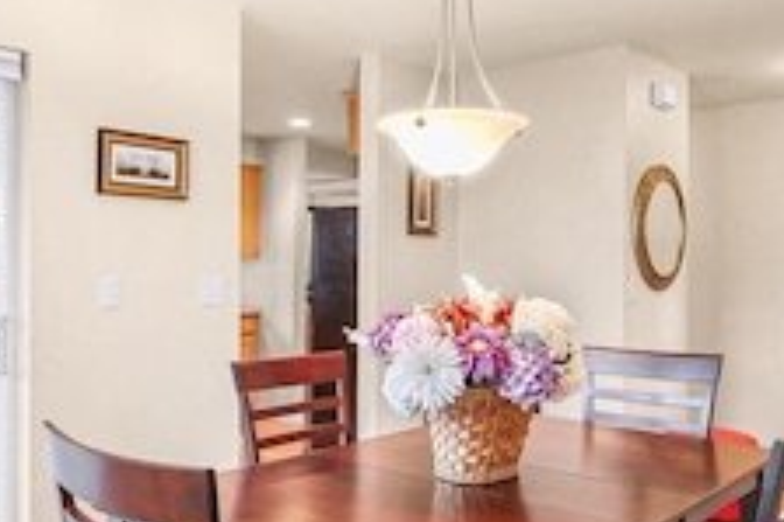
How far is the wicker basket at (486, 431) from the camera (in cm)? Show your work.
Opposite edges: (426, 424), (531, 424)
Physical size ≈ 24.4 cm
Size in the image = 531 − 426 = 105 px
Focal length ≈ 890 px
Depth = focal length × physical size / size in the image = 890 × 24.4 / 105 = 206.8 cm
